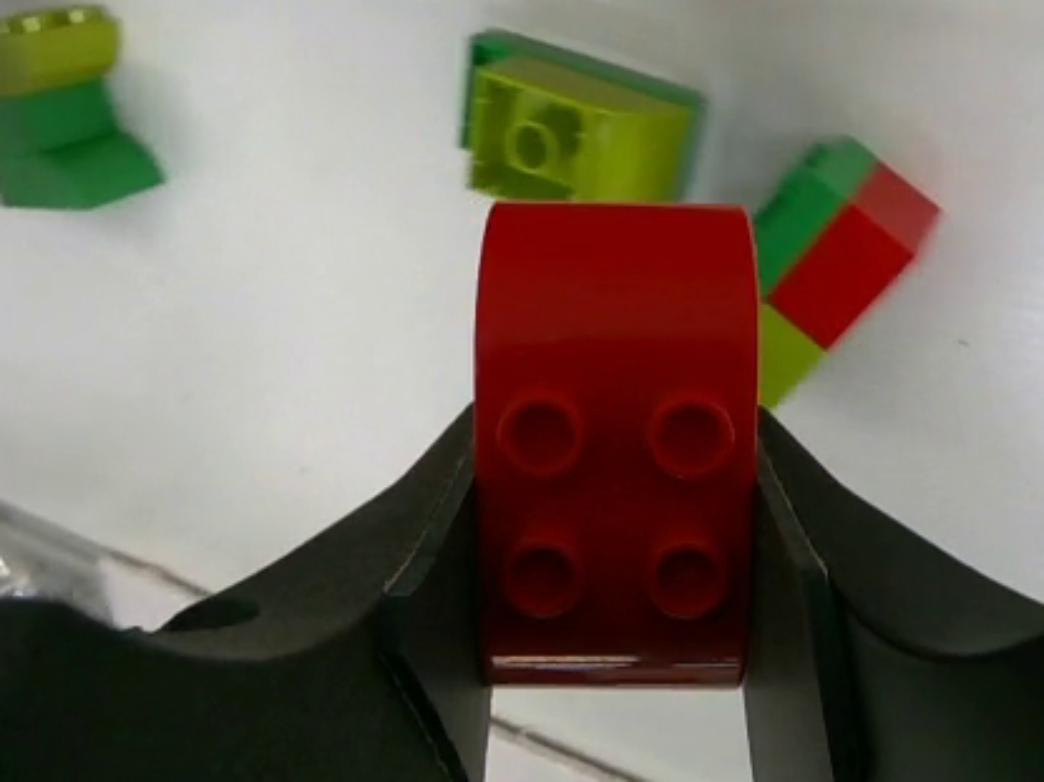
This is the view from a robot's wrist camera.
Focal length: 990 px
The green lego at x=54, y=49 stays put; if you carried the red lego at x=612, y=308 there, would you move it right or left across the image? left
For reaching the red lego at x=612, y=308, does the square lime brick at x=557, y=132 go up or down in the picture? down
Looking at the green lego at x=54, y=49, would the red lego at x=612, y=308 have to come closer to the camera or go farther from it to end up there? farther
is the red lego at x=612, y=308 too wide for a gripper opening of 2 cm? yes
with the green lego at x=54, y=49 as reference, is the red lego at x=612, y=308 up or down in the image down
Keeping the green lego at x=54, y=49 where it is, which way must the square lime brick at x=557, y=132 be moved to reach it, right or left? left
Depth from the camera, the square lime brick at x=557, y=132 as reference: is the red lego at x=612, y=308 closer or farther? closer
